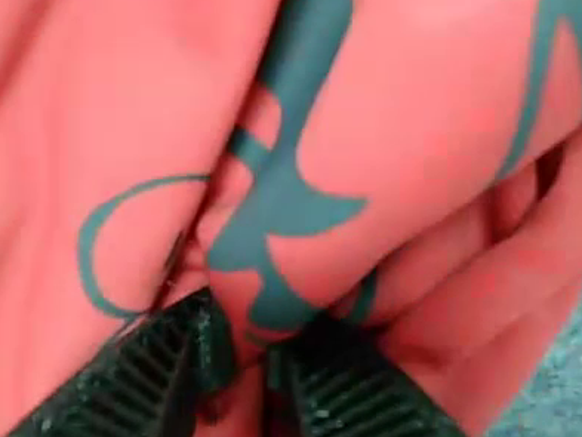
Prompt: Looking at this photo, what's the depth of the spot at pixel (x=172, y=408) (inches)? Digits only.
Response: 4

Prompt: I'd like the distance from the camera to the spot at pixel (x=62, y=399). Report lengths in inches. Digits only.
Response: 4

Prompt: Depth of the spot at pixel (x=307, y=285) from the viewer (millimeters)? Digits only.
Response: 105

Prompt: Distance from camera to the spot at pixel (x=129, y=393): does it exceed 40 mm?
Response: yep

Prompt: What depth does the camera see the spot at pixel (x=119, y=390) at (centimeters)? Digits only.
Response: 10

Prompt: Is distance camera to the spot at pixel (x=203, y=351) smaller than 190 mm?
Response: yep

